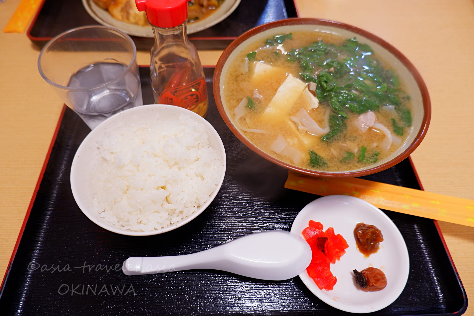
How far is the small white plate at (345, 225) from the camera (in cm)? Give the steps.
Opposite edges: (298, 274), (408, 274)
Real size ~ 10.3 cm
Size in pixels = 408 - 298 = 110 px
Focal length ~ 300 px
Depth = focal length * real size / size in pixels = 300 * 10.3 / 110 = 28.1 cm
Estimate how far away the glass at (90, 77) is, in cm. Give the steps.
Opposite edges: (72, 28), (114, 114)
Real size ~ 10.1 cm
Size in pixels = sqrt((114 - 72)**2 + (114 - 28)**2) = 96 px
Depth = focal length * real size / size in pixels = 300 * 10.1 / 96 = 31.6 cm
